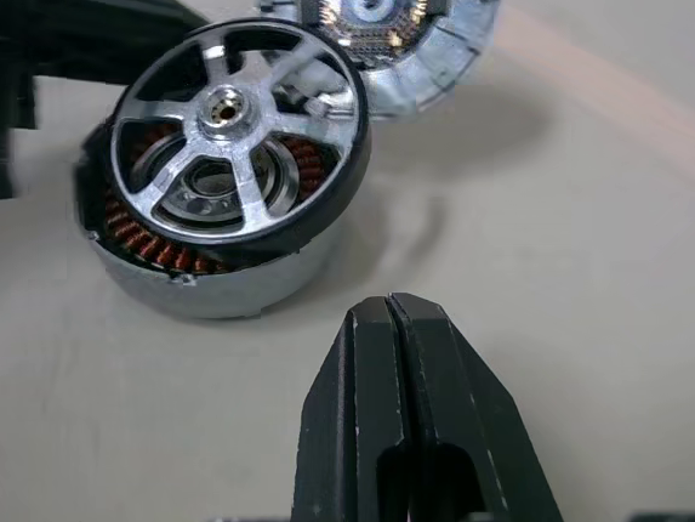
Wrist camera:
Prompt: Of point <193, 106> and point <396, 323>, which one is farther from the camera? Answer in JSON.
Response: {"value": "point <193, 106>"}

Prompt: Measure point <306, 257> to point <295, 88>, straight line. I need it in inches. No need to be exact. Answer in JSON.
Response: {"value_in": 2}

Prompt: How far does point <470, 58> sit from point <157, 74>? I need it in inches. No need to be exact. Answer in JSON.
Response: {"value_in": 4}

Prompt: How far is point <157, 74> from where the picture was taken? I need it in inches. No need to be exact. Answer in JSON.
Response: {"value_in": 6}

